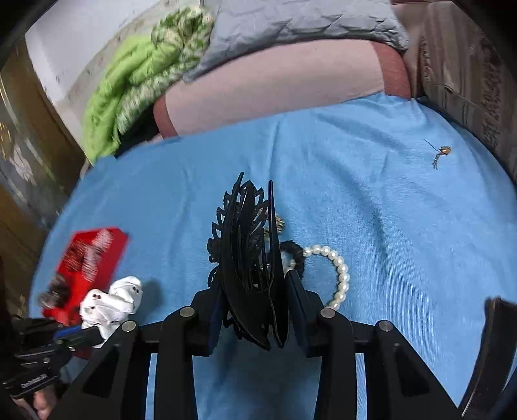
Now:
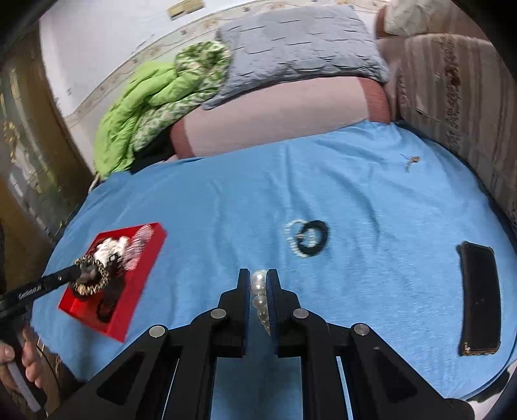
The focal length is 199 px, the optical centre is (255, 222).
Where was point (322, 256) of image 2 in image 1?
hidden
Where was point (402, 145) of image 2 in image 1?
[427, 128]
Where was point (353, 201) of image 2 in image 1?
[355, 211]
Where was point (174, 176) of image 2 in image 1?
[152, 161]
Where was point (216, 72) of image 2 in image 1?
[195, 40]
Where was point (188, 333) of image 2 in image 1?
on the gripper
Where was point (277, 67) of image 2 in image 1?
[268, 28]
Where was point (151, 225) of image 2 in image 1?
[108, 230]
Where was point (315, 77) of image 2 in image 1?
[316, 39]
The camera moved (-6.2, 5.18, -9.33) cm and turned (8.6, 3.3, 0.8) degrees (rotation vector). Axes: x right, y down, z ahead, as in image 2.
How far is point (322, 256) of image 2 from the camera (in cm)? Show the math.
In image 1: hidden, so can't triangulate
Depth by eye ≈ 25.1 cm
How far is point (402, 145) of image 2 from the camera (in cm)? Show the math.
In image 1: (427, 128)
Lens distortion: too large to triangulate
Depth by eye ≈ 37.8 cm
